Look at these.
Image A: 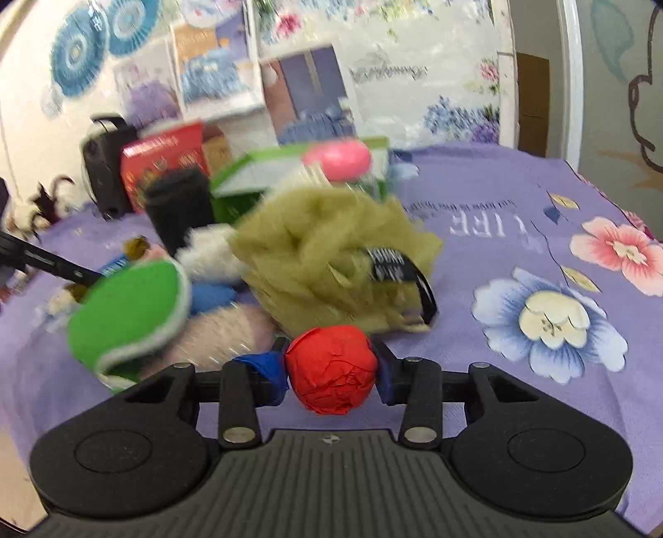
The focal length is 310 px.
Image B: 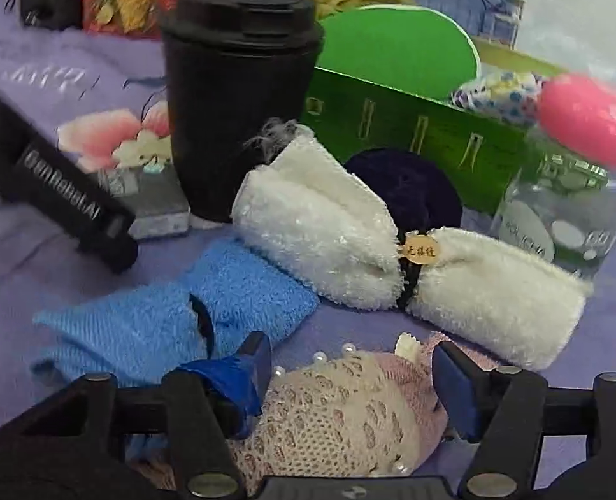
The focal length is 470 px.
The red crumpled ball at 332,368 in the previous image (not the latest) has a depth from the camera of 10.6 cm.
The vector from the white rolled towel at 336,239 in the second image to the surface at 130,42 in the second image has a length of 41.4 cm.
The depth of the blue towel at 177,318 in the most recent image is 16.1 cm.
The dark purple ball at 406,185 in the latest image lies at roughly 24.4 cm from the camera.
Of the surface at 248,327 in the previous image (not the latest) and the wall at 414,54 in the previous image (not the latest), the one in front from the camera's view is the surface at 248,327 in the previous image (not the latest).
